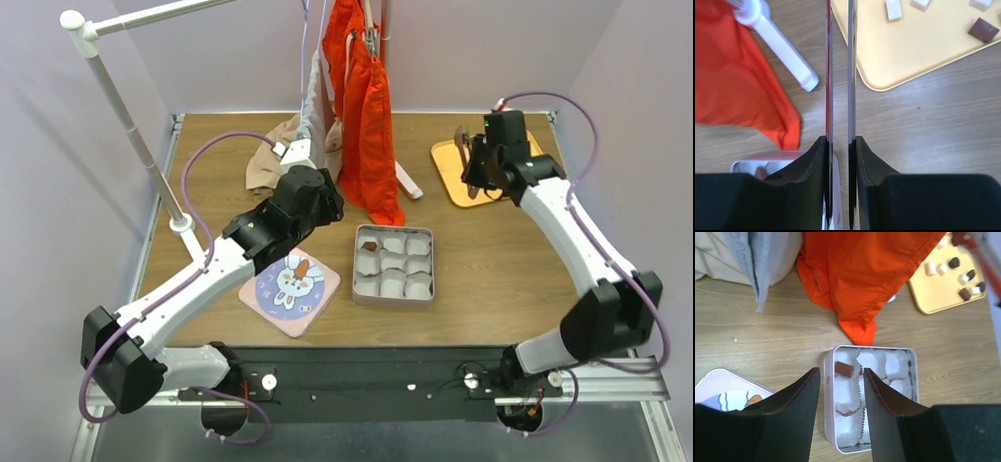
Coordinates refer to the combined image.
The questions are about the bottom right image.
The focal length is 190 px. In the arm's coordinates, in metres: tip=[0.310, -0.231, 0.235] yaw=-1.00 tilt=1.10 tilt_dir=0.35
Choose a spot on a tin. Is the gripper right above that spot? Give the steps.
Tin: at (827, 395)
Where the gripper would land: (798, 378)
Gap right in the picture ≈ 0.049 m
Gap up in the picture ≈ -0.029 m
Picture right, in the arm's axes = (cos(yaw), sin(yaw)) = (cos(-1.00), sin(-1.00)) = (0.540, -0.841)
Picture up, in the arm's axes = (-sin(yaw), cos(yaw)) = (0.841, 0.540)
Move = gap right · picture right + gap up · picture up = 0.049 · (0.540, -0.841) + (-0.029) · (0.841, 0.540) = (0.002, -0.057) m
Target = tip + move = (0.310, -0.231) + (0.002, -0.057) = (0.312, -0.288) m
Length of the move = √(0.002² + (-0.057)²) = 0.057 m
Lined up (within 0.02 m)? 0.057 ≥ 0.02, so no
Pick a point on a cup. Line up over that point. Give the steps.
Cup: at (849, 377)
Where the gripper would land: (798, 378)
Gap right in the picture ≈ 0.090 m
Gap up in the picture ≈ 0.002 m
Picture right, in the arm's axes = (cos(yaw), sin(yaw)) = (cos(-1.00), sin(-1.00)) = (0.540, -0.841)
Picture up, in the arm's axes = (-sin(yaw), cos(yaw)) = (0.841, 0.540)
Move = gap right · picture right + gap up · picture up = 0.090 · (0.540, -0.841) + 0.002 · (0.841, 0.540) = (0.050, -0.075) m
Target = tip + move = (0.310, -0.231) + (0.050, -0.075) = (0.360, -0.306) m
Length of the move = √(0.050² + (-0.075)²) = 0.090 m
Lined up before the move (within 0.02 m)? 0.090 ≥ 0.02, so no
